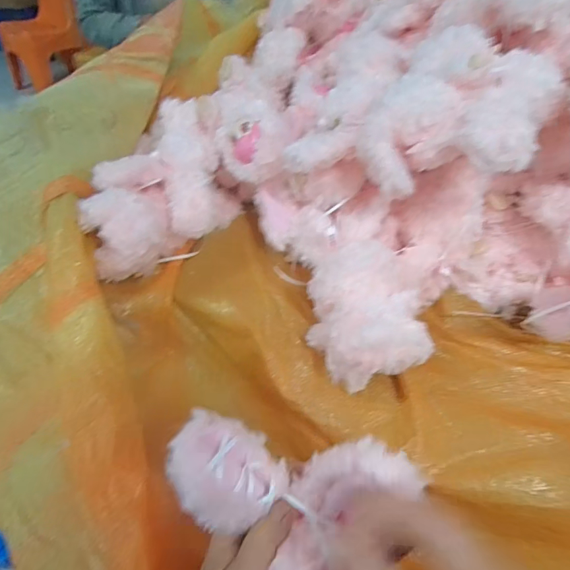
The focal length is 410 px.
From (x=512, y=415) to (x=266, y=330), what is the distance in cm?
24.8

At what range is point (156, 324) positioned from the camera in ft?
1.571

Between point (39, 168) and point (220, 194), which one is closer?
point (39, 168)

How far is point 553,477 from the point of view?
0.339m

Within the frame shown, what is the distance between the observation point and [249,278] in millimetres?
490

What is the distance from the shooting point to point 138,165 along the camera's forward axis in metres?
0.458

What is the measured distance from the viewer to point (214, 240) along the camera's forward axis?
1.766 ft

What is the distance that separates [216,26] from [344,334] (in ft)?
2.352

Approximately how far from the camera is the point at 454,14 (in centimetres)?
44.5

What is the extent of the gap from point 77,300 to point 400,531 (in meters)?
0.329

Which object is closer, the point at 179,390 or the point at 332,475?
the point at 332,475

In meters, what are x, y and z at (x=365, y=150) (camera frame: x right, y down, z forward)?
(0.077, -0.128, 0.386)

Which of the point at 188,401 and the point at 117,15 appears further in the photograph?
the point at 117,15

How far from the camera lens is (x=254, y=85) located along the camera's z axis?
0.473 metres

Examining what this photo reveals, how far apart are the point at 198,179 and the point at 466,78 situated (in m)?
0.301

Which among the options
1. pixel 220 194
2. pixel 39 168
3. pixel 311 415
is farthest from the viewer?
pixel 220 194

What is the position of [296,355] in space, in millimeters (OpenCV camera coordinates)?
(12, 74, 424)

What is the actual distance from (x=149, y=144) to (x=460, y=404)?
0.492m

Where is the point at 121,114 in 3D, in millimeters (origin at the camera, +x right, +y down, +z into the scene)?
(-203, -212, 495)

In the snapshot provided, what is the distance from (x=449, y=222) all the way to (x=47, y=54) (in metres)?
2.603

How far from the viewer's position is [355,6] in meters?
0.615

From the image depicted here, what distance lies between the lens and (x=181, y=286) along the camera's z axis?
482mm

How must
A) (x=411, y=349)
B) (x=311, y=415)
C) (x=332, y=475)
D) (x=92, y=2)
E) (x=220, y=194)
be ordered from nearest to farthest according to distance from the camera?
(x=332, y=475) < (x=411, y=349) < (x=311, y=415) < (x=220, y=194) < (x=92, y=2)
